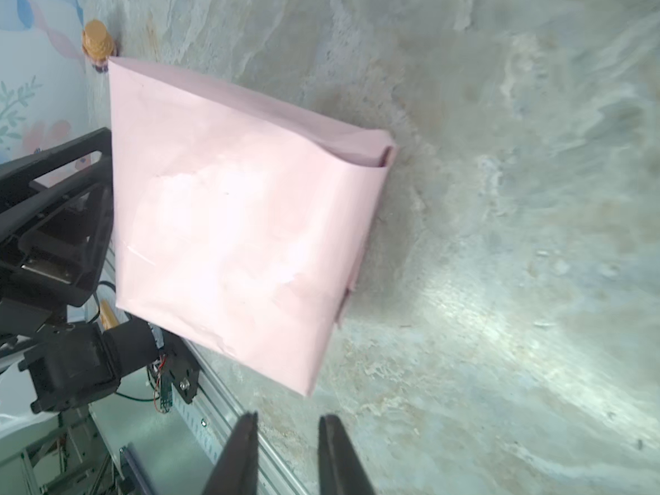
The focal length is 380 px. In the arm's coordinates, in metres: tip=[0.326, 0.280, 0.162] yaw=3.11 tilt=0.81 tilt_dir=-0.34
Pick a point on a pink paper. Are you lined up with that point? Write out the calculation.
Pink paper: pixel (251, 182)
Spot straight below the gripper: (484, 271)
Offset right in the picture ≈ -0.072 m
Offset up in the picture ≈ 0.047 m
Picture right, in the arm's axes = (cos(yaw), sin(yaw)) = (cos(3.11), sin(3.11)) = (-1.000, 0.032)
Picture up, in the arm's axes = (-sin(yaw), cos(yaw)) = (-0.032, -1.000)
Move = offset right * picture right + offset up * picture up = -0.072 * (-1.000, 0.032) + 0.047 * (-0.032, -1.000) = (0.070, -0.049) m
Target = tip + move = (0.326, 0.280) + (0.070, -0.049) = (0.396, 0.231) m
Distance to move = sqrt(0.070^2 + (-0.049)^2) = 0.085 m
Lined up (within 0.02 m)? 0.085 >= 0.02, so no
